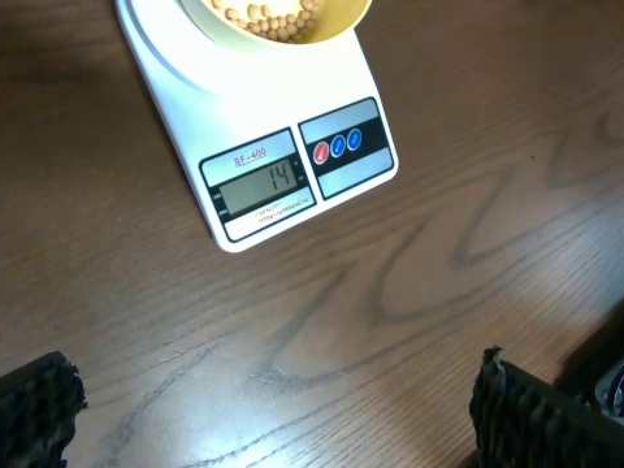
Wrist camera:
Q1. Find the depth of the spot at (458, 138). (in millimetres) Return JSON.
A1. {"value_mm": 374}

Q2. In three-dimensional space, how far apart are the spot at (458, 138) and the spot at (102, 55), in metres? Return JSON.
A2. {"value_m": 0.284}

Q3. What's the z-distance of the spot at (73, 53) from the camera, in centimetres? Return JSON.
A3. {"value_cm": 24.1}

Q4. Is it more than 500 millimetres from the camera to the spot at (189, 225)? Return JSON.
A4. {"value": false}

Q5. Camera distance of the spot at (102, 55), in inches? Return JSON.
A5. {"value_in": 9.8}

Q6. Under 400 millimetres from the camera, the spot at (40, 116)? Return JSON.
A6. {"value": true}

